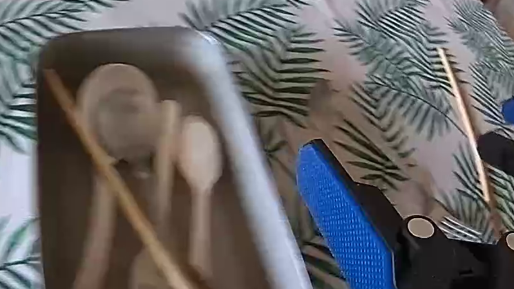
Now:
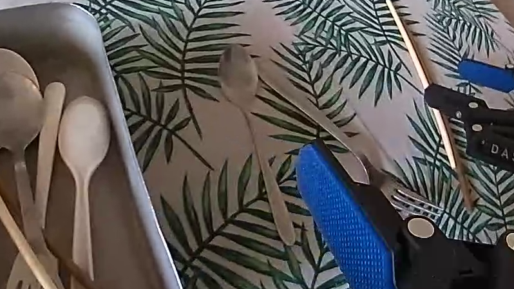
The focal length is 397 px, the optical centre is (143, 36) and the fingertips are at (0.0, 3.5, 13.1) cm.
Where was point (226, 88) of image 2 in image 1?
[313, 117]
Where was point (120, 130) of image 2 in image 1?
[243, 151]
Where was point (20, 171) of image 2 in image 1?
[146, 182]
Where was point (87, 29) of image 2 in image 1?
[206, 55]
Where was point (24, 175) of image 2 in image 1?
[148, 185]
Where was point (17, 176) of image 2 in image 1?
[143, 186]
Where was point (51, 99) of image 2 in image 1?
[165, 116]
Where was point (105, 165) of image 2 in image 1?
[220, 180]
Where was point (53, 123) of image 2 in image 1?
[169, 138]
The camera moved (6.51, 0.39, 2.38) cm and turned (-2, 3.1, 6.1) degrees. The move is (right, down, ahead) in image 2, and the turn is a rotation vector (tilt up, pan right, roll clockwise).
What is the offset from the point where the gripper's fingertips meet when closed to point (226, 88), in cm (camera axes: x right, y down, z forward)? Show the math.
In image 1: (313, 117)
Lens distortion: too large to triangulate
Depth ≈ 26.6 cm
Right of the camera = (x - centre x) × depth / focal length = (226 - 143) × 26.6 / 397 = 5.6 cm
Down from the camera = (y - centre y) × depth / focal length = (88 - 36) × 26.6 / 397 = 3.5 cm
Offset = (right, down, depth) - fingertips = (5.6, 3.5, 26.6) - (0.0, 3.5, 13.1) = (5.6, 0.0, 13.5) cm
Between the fingers? no
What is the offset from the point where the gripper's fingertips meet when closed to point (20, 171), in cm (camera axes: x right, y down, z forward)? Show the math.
In image 1: (146, 182)
Lens distortion: too large to triangulate
Depth ≈ 20.3 cm
Right of the camera ≈ -6.7 cm
Down from the camera ≈ 7.5 cm
Offset = (right, down, depth) - fingertips = (-6.7, 7.5, 20.3) - (0.0, 3.5, 13.1) = (-6.7, 4.0, 7.2) cm
Between the fingers? no
